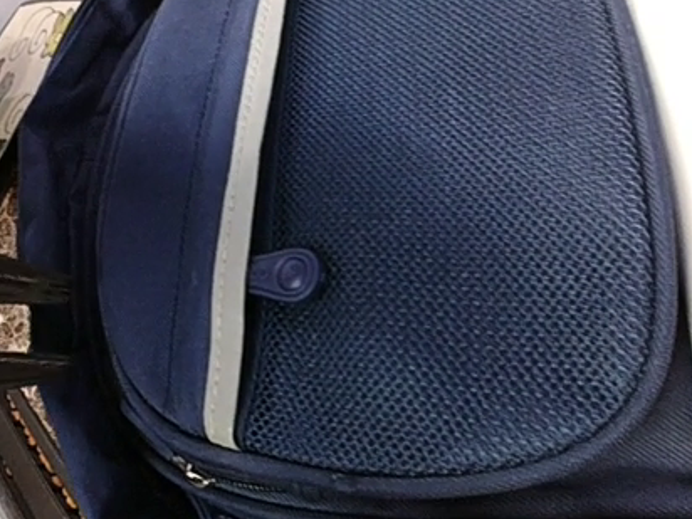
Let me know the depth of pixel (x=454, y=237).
About 122mm.
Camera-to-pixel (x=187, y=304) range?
About 151mm.
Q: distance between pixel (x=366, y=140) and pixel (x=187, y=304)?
About 65mm.
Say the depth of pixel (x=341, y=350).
About 127mm.
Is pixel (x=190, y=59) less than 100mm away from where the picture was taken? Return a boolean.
False
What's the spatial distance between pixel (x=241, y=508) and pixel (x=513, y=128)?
About 112mm.
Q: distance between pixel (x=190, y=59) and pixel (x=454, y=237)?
About 121mm.
